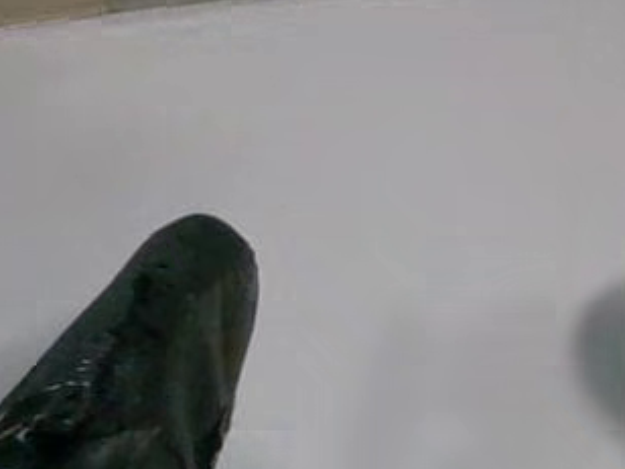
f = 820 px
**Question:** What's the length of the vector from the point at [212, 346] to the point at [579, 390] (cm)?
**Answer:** 19 cm

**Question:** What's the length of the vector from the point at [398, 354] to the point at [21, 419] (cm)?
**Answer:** 20 cm

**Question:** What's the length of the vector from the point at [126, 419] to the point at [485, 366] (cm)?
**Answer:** 20 cm

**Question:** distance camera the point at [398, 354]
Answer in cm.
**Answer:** 26 cm

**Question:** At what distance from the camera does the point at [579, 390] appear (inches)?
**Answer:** 10 in

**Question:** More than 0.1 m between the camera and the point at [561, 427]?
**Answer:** yes

